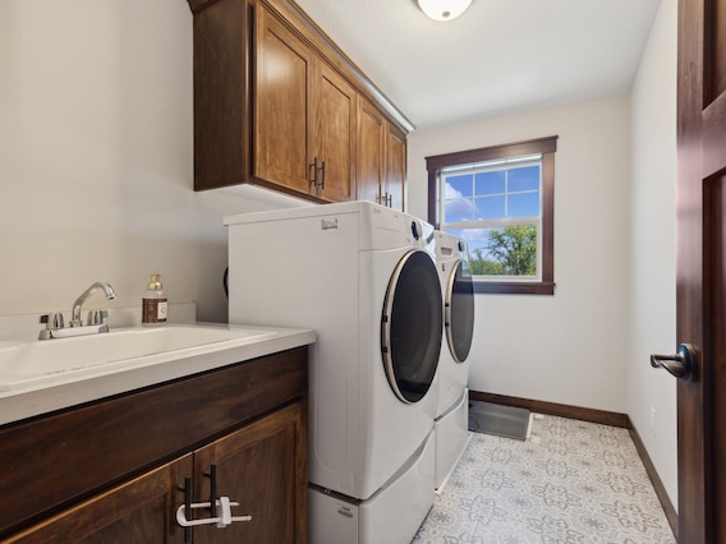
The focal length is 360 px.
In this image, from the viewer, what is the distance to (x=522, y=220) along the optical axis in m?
2.99

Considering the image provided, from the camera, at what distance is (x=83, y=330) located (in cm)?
112

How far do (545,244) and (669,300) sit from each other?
1276mm

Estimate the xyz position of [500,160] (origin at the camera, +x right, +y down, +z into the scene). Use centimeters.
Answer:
(115, -93, 303)

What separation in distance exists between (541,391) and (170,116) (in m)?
3.01

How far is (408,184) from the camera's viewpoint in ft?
11.2

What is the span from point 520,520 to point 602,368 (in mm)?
1543

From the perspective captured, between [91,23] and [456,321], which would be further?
[456,321]

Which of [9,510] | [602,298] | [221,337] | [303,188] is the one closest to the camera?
[9,510]

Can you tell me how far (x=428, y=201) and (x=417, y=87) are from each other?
104 centimetres

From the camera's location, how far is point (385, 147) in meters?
2.53

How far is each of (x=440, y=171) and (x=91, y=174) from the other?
106 inches

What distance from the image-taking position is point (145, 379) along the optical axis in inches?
27.2

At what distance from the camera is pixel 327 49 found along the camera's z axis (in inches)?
75.5

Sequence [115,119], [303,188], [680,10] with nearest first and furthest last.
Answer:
[680,10] < [115,119] < [303,188]

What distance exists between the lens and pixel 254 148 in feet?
4.86

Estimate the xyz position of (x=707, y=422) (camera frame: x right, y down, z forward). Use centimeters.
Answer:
(58, 25, 61)

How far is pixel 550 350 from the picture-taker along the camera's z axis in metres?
2.82

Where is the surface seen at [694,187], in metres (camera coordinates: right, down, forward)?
(0.61, -0.16, 0.67)

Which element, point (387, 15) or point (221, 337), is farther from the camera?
point (387, 15)

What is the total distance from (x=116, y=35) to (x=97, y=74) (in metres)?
0.19

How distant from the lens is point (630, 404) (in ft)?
8.00

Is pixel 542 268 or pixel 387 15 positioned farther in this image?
pixel 542 268
